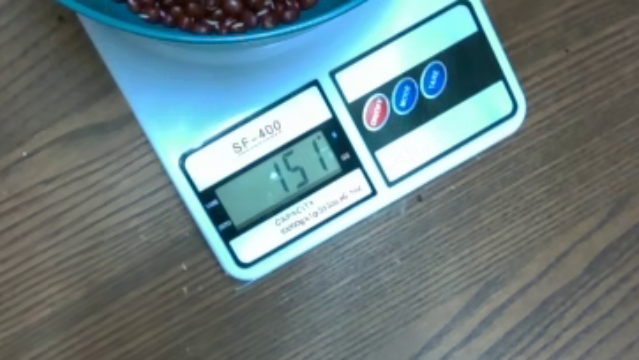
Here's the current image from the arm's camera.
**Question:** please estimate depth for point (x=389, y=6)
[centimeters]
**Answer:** Somewhere near 24.9 centimeters.

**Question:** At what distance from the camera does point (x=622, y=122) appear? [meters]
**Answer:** 0.283 meters.

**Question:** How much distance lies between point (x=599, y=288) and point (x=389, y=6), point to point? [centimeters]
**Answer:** Straight line: 16.4 centimeters.

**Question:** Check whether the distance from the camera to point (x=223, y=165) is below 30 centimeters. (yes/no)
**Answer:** yes

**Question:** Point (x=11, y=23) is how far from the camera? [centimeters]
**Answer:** Looks like 25.0 centimeters.

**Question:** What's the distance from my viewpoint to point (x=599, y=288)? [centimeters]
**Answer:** Looks like 27.7 centimeters.

